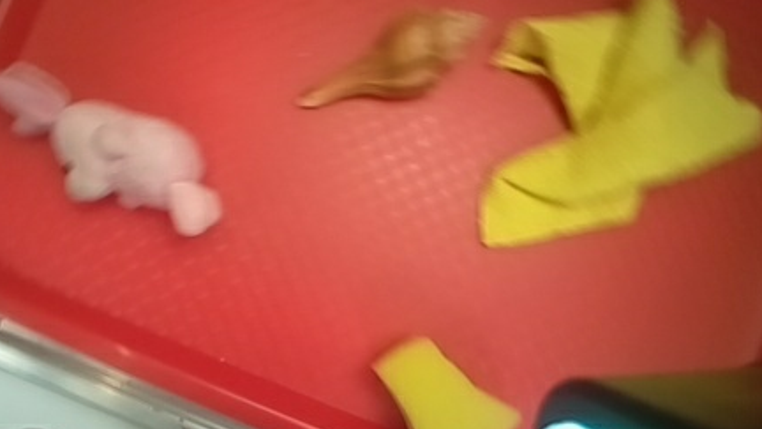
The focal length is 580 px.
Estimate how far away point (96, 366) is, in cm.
26.1
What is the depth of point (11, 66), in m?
0.265
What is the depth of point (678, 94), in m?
0.244
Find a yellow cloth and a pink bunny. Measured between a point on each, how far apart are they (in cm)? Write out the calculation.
Yellow cloth: pixel (655, 112), depth ≈ 24.4 cm
Pink bunny: pixel (126, 154), depth ≈ 22.6 cm
Difference in the image plane ≈ 22.0 cm
Depth difference = 24.4 − 22.6 = 1.8 cm
Distance = √(difference in the image plane² + depth difference²) = √(22.0² + 1.8²) = 22.1 cm
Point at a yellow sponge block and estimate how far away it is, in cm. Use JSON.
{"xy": [459, 424], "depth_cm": 23.2}
